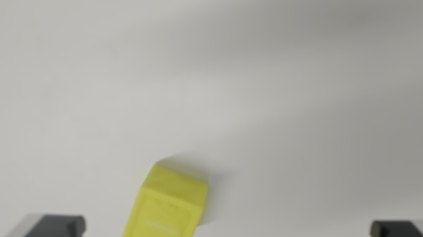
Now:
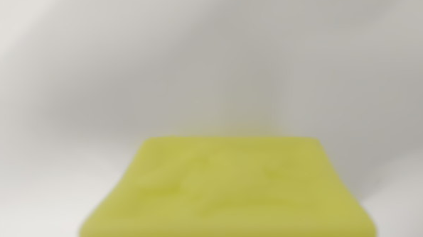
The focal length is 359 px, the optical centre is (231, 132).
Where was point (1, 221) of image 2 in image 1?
[78, 177]
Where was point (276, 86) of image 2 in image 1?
[202, 167]
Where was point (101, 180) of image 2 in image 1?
[125, 176]
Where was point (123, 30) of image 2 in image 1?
[157, 130]
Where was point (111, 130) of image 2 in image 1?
[138, 160]
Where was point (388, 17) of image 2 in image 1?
[245, 160]
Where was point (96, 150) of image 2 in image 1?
[128, 165]
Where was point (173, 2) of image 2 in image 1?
[178, 128]
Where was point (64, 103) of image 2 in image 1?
[125, 145]
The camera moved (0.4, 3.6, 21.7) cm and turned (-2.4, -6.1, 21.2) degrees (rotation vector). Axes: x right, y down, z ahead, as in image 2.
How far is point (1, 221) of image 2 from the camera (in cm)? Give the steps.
Match in image 1: (78, 177)
Lens distortion: small
Without the rotation = (78, 177) rotated by (2.4, 6.1, -21.2) degrees = (144, 204)
Parallax in x = 144 - 1 = 143 px
Pixels from centre = 144 - 231 = -87 px
Depth = (focal length · move right - pixels from centre · move ahead) / parallax = (359 · 0.4 - (-87) · 21.7) / 143 = (143.6 - (-1887.9)) / 143 = 2031.5 / 143 = 14.2 cm
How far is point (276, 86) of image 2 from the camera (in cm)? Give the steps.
Match in image 1: (202, 167)
Lens distortion: small
Without the rotation = (202, 167) rotated by (2.4, 6.1, -21.2) degrees = (251, 153)
Parallax in y = 153 - 86 = 67 px
Pixels from centre = 153 - 132 = 21 px
Depth = (focal length · move down - pixels from centre · move ahead) / parallax = (359 · 3.6 - 21 · 21.7) / 67 = (1292.4 - 455.7) / 67 = 836.7 / 67 = 12.5 cm
